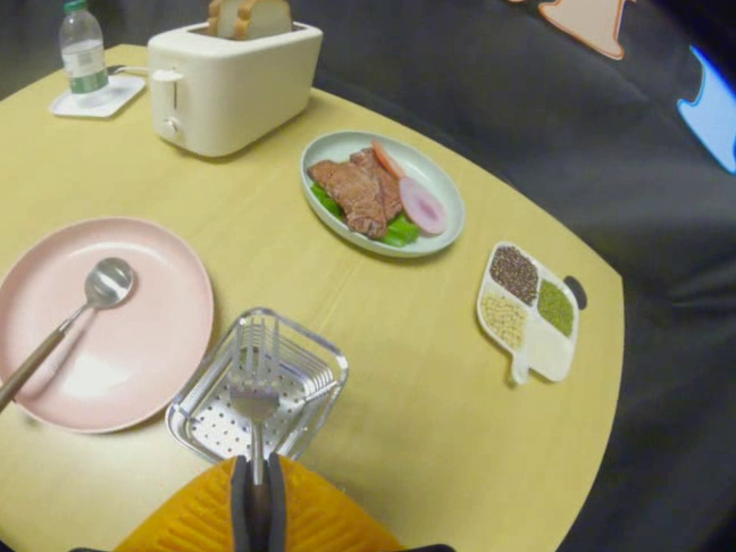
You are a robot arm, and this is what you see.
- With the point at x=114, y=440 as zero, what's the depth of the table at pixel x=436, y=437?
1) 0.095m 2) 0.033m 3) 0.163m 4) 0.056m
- 1) 0.095m
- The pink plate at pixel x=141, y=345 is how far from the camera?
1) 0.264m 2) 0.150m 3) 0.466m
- 1) 0.264m
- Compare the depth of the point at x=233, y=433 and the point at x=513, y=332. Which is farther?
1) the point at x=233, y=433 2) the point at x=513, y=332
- 2) the point at x=513, y=332
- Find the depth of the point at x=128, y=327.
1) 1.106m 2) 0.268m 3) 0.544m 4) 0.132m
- 2) 0.268m
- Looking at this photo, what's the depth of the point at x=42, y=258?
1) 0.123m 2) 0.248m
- 2) 0.248m
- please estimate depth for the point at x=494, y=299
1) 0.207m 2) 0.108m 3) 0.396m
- 3) 0.396m
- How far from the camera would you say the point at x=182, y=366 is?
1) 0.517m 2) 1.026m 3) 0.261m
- 3) 0.261m
